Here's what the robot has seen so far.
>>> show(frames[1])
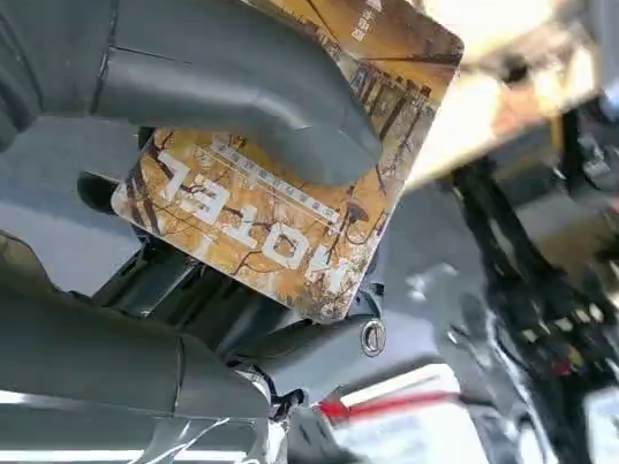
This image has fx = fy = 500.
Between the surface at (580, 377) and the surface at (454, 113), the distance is 174.3 centimeters.
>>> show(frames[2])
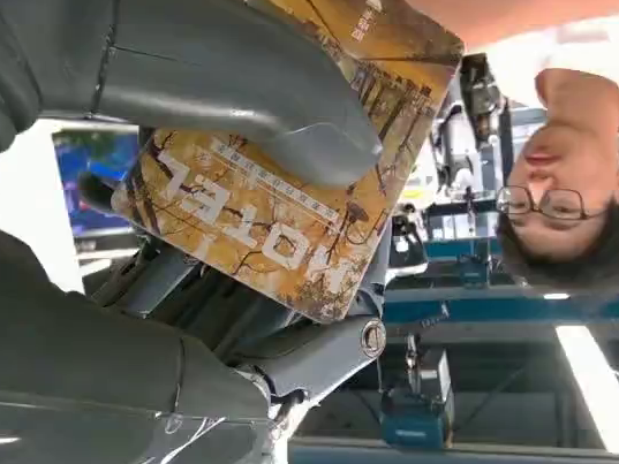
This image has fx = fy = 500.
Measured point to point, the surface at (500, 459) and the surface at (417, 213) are 113.2 centimeters apart.
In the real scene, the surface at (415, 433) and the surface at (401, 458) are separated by 22.9 centimeters, point to point.
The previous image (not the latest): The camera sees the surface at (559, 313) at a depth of 194.1 centimeters.
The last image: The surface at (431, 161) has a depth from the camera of 193.6 centimeters.
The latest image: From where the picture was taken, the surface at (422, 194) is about 194.5 centimeters away.
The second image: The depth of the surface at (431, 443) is 207.1 centimeters.
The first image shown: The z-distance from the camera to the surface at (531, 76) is 44.3 centimeters.
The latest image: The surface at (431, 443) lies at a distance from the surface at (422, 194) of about 105.6 centimeters.
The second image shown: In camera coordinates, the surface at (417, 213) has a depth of 207.1 centimeters.
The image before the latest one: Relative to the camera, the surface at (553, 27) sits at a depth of 39.1 centimeters.
